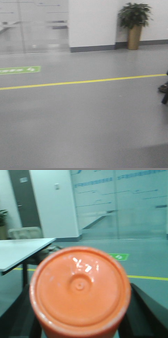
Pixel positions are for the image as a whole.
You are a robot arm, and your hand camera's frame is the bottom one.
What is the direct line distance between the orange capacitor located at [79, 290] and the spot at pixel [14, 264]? Around 1203 mm, point to point.
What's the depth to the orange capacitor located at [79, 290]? 86 mm from the camera.
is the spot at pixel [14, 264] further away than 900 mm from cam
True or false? true
